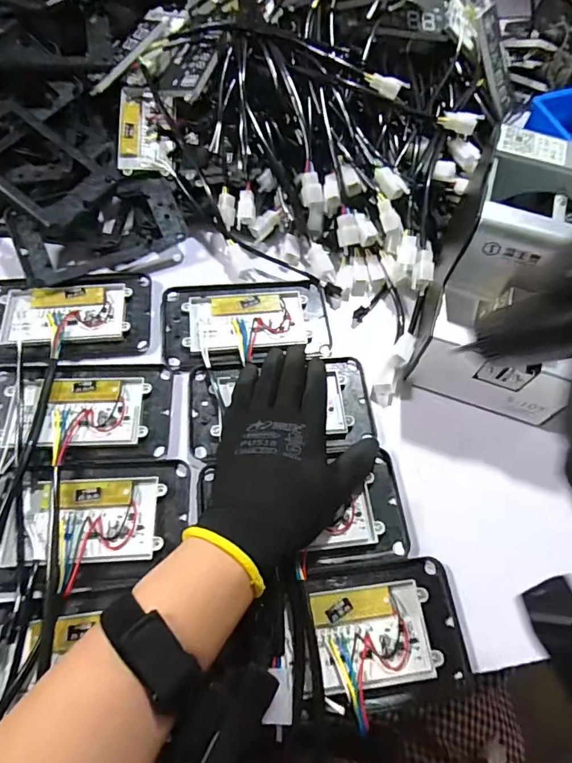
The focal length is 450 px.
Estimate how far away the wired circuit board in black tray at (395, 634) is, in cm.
31.2
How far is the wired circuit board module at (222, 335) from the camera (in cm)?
43.3
